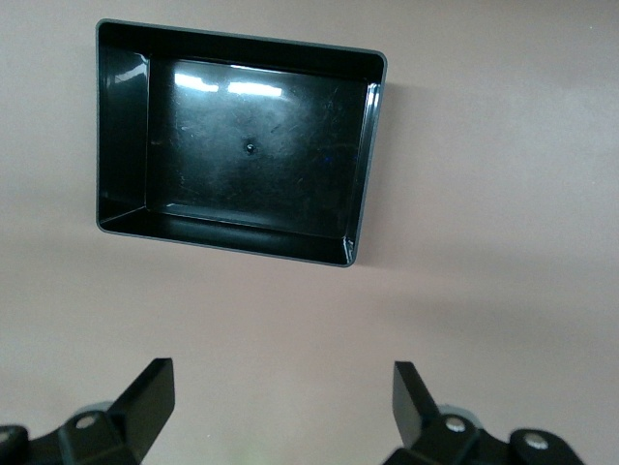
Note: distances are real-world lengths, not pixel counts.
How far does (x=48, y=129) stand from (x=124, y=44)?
0.195 metres

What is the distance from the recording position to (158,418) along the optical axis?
0.135m

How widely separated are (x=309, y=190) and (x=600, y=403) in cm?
55.5

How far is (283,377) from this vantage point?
604 millimetres

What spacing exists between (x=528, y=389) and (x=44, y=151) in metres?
0.820

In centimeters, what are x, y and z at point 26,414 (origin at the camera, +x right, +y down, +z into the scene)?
(-50.6, 31.9, 65.8)

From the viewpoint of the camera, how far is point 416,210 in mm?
529

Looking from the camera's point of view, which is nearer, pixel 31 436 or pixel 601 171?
pixel 601 171

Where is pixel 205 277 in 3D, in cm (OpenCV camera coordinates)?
(-16.3, 6.7, 57.4)

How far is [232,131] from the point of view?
20.52 inches

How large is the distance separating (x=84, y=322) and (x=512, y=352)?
0.680 metres

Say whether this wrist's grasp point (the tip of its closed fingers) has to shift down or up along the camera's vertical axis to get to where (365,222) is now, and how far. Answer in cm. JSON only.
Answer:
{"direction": "up", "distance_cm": 7.6}

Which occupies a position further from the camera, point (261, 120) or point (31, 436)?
point (31, 436)

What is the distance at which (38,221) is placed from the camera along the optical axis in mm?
573

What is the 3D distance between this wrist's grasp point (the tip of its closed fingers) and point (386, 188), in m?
0.398

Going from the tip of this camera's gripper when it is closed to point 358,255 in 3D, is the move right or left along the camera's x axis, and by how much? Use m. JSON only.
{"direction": "right", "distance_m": 0.079}

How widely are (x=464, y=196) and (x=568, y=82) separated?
0.189 metres

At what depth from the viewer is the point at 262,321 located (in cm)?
58.4

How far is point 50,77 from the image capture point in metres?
0.522

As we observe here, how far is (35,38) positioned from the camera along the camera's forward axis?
51.2 centimetres

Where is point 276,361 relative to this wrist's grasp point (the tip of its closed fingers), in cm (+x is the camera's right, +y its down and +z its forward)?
(-4.7, 14.5, 43.5)

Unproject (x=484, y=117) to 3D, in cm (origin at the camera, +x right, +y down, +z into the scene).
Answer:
(22.8, -15.4, 49.4)

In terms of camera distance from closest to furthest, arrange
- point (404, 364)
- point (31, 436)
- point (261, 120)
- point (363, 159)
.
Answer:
point (404, 364)
point (363, 159)
point (261, 120)
point (31, 436)

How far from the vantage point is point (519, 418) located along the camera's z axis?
1.939 feet

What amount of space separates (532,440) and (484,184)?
471 millimetres

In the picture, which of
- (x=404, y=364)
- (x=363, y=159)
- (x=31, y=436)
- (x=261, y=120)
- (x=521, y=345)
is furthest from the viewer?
(x=31, y=436)

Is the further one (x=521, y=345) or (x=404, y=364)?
(x=521, y=345)
